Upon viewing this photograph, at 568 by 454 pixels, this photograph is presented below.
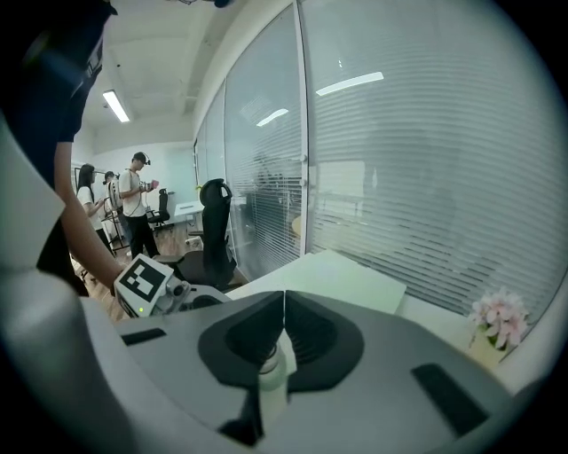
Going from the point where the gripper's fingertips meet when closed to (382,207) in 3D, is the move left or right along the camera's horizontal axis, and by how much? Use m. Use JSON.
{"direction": "right", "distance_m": 0.314}

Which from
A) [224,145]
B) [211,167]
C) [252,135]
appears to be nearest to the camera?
[252,135]

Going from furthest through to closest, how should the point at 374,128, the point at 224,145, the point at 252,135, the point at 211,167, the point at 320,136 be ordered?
the point at 211,167 → the point at 224,145 → the point at 252,135 → the point at 320,136 → the point at 374,128

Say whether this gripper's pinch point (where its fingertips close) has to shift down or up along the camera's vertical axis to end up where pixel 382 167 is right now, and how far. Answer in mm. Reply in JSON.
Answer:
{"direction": "up", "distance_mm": 228}

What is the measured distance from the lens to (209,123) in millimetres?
1507

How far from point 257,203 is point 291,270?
25.16 inches

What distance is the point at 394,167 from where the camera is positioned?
30.4 centimetres

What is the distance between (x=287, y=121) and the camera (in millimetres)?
547

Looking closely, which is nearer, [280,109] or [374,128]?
[374,128]

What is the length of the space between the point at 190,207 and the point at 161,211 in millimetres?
1968

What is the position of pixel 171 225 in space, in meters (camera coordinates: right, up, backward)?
(-3.096, -0.007, -3.060)

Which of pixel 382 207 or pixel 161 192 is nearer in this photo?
pixel 382 207

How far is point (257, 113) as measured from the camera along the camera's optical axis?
0.696 m

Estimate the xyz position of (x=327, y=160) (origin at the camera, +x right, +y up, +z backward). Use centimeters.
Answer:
(16.3, 24.8, -46.5)

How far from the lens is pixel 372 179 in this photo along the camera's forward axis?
36.5cm

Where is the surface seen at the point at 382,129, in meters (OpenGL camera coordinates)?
(0.290, 0.286, -0.292)

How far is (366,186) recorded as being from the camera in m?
0.387

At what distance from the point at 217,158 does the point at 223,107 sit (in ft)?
1.892

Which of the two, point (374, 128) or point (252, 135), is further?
point (252, 135)

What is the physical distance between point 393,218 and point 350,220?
0.488ft

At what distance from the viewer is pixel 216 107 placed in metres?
1.232

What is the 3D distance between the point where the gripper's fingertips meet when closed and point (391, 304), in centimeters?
33.6

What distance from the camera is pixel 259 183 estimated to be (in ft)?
2.815

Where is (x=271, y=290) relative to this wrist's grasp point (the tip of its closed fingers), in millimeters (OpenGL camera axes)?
(-34, -152, -289)

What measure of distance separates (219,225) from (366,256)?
0.849 meters

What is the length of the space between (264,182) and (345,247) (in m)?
0.609

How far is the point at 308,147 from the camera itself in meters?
0.507
